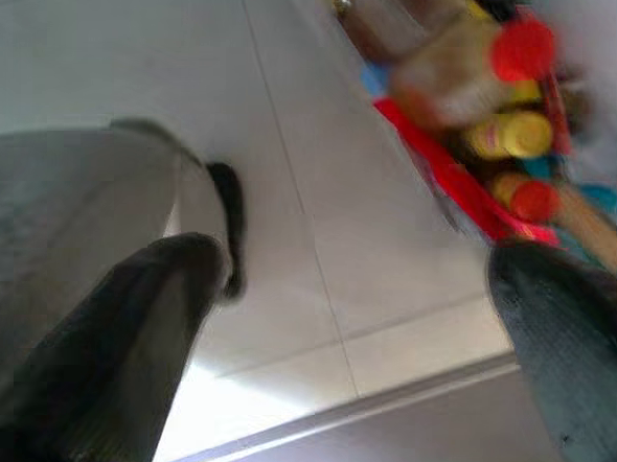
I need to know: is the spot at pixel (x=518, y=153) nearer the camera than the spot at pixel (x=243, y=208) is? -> Yes.
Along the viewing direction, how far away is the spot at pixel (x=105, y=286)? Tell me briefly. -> It's 2.7in away.
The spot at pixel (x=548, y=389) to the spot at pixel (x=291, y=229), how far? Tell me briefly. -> Roughly 22.4in in a straight line.
